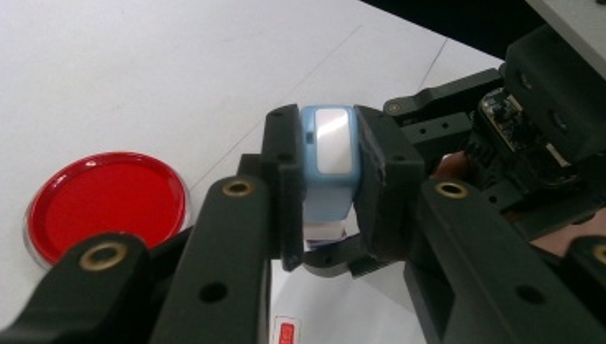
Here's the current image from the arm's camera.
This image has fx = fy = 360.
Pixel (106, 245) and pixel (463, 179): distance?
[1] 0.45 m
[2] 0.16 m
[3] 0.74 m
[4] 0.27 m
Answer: [2]
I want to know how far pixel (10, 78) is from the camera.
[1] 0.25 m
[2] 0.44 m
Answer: [1]
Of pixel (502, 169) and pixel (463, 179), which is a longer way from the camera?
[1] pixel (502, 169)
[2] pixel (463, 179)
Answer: [2]
